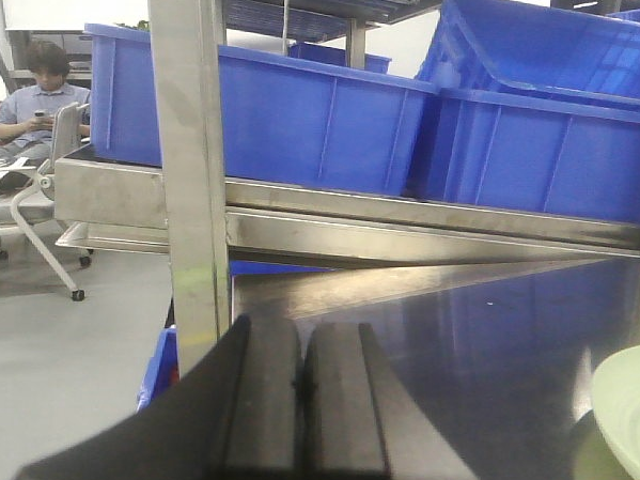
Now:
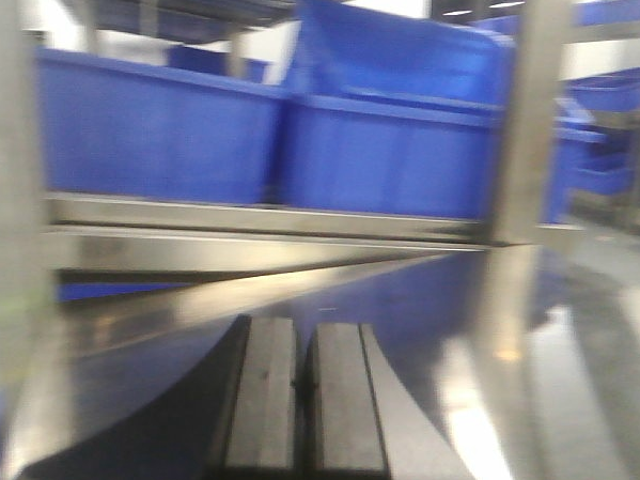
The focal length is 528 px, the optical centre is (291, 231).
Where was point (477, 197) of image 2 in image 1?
[636, 198]
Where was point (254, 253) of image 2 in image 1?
[406, 244]
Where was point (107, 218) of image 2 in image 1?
[270, 203]
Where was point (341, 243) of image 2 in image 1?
[492, 240]
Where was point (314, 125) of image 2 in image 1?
[468, 119]
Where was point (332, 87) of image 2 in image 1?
[487, 80]
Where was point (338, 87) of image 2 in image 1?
[495, 80]
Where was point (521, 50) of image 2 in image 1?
out of view
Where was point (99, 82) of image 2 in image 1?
[264, 76]
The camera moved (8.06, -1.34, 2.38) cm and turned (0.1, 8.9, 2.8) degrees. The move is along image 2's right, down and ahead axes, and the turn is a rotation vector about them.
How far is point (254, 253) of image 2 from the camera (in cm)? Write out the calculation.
Match in image 1: (406, 244)
Lens distortion: small
Without the rotation = (406, 244) rotated by (-0.1, -8.9, -2.8) degrees = (323, 241)
Disparity in x = 323 - 254 = 69 px
Pixels from centre = 323 - 291 = 32 px
Depth = (focal length × move right - pixels from centre × move ahead) / disparity = (528 × 8.06 - 32 × 2.38) / 69 = (4255.68 - 76.16) / 69 = 4179.52 / 69 = 60.6 cm
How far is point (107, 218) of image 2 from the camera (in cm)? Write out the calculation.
Match in image 1: (270, 203)
Lens distortion: small
Without the rotation = (270, 203) rotated by (-0.1, -8.9, -2.8) degrees = (185, 207)
Disparity in x = 185 - 107 = 78 px
Pixels from centre = 185 - 291 = -106 px
Depth = (focal length × move right - pixels from centre × move ahead) / disparity = (528 × 8.06 - (-106) × 2.38) / 78 = (4255.68 - (-252.28)) / 78 = 4507.96 / 78 = 57.8 cm
